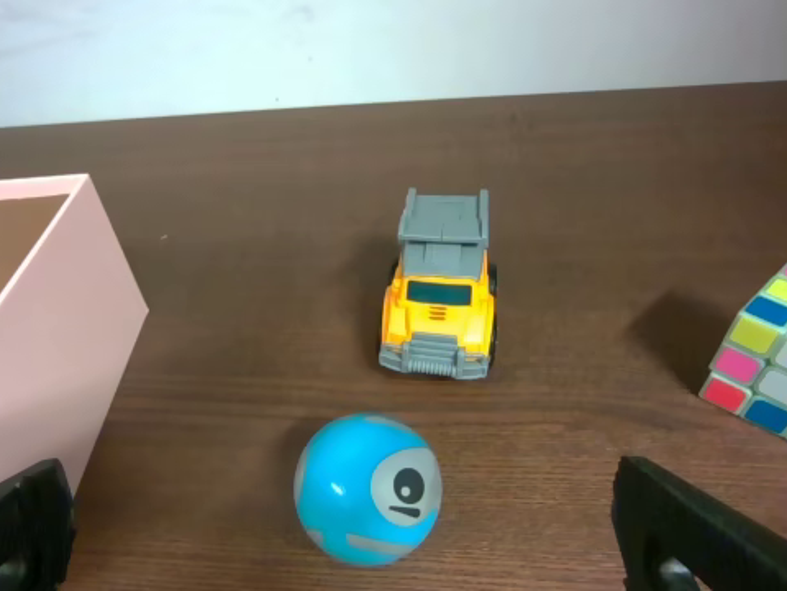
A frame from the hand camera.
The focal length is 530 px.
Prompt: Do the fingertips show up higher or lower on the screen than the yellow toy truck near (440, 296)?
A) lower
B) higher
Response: A

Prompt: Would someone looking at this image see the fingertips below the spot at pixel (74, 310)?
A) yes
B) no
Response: A

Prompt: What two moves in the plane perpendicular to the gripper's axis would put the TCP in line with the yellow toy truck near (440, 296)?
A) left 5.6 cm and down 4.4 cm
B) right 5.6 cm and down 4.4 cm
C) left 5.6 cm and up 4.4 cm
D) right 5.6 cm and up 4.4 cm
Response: B

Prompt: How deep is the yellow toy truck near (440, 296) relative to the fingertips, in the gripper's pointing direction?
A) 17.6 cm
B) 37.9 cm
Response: A

